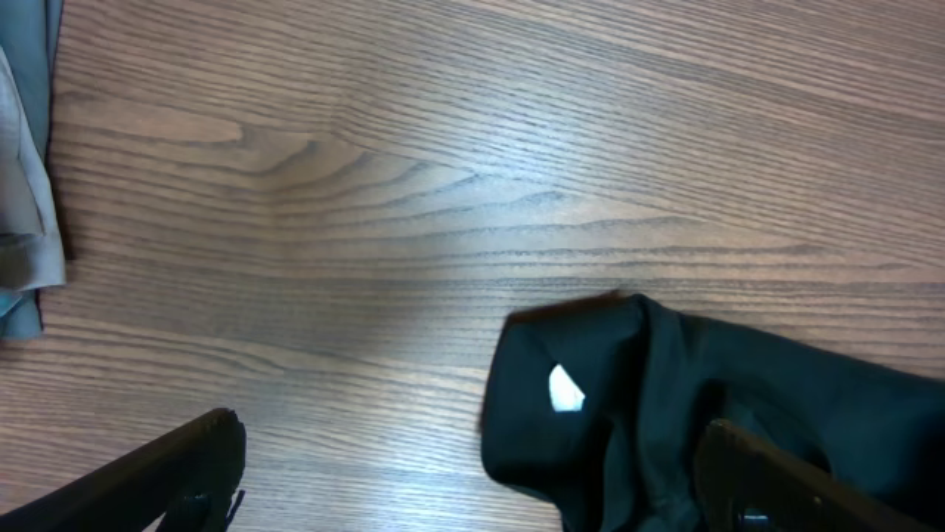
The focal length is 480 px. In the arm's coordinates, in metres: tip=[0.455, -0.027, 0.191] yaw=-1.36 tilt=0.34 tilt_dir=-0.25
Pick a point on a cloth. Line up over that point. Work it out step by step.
Cloth: pixel (31, 80)
Spot straight below the gripper: (422, 275)
Gap right in the image ≈ -0.196 m
Gap up in the image ≈ 0.103 m
Image right, in the arm's axes = (cos(yaw), sin(yaw)) = (cos(-1.36), sin(-1.36)) = (0.209, -0.978)
Image up, in the arm's axes = (-sin(yaw), cos(yaw)) = (0.978, 0.209)
Move = gap right × image right + gap up × image up = -0.196 × (0.209, -0.978) + 0.103 × (0.978, 0.209) = (0.060, 0.213) m
Goal = tip + move = (0.455, -0.027) + (0.060, 0.213) = (0.515, 0.186) m
Distance to move = √(0.060² + 0.213²) = 0.221 m
Already lined up (within 0.02 m)? 0.221 ≥ 0.02, so no
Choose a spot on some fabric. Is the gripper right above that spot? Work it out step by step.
Fabric: pixel (671, 370)
Spot straight below the gripper: (422, 275)
Gap right in the image ≈ 0.161 m
Gap up in the image ≈ -0.065 m
Image right, in the arm's axes = (cos(yaw), sin(yaw)) = (cos(-1.36), sin(-1.36)) = (0.209, -0.978)
Image up, in the arm's axes = (-sin(yaw), cos(yaw)) = (0.978, 0.209)
Move = gap right × image right + gap up × image up = 0.161 × (0.209, -0.978) + (-0.065) × (0.978, 0.209) = (-0.030, -0.171) m
Goal = tip + move = (0.455, -0.027) + (-0.030, -0.171) = (0.425, -0.198) m
Distance to move = √((-0.030)² + (-0.171)²) = 0.174 m
Lined up (within 0.02 m)? 0.174 ≥ 0.02, so no
